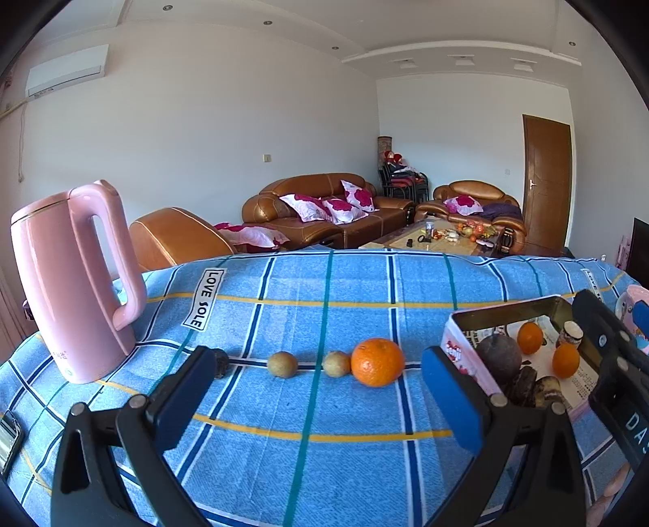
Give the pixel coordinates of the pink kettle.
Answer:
(68, 284)

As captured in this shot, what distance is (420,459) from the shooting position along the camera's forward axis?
0.128 m

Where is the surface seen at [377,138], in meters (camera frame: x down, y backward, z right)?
(-2.476, -3.849, 1.075)

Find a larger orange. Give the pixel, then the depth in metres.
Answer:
(377, 362), 0.191 metres

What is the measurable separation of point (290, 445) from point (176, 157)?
230.5cm

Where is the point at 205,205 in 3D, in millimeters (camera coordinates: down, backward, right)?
(-673, -2082, -1042)

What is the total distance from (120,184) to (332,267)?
6.829 ft

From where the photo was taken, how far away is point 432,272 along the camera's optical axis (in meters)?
0.289

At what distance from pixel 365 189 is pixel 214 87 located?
2349 mm

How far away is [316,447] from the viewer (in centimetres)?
14.8

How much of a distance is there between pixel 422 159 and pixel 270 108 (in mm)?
2661

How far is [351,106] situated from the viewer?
318.0 cm

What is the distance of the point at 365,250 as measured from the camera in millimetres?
328

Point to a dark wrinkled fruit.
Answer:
(220,363)

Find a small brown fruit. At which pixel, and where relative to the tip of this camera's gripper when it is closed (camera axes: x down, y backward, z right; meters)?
[336, 364], offset (0.041, -0.076, 0.017)

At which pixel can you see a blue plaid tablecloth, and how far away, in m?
(308,405), 0.186 m

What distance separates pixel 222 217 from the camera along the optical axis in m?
2.250

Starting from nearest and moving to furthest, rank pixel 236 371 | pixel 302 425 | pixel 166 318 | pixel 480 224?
1. pixel 302 425
2. pixel 236 371
3. pixel 166 318
4. pixel 480 224

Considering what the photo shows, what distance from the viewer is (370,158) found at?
12.521ft

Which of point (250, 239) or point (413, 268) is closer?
point (413, 268)

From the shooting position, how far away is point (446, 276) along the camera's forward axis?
0.928 ft

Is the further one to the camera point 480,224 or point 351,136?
point 351,136
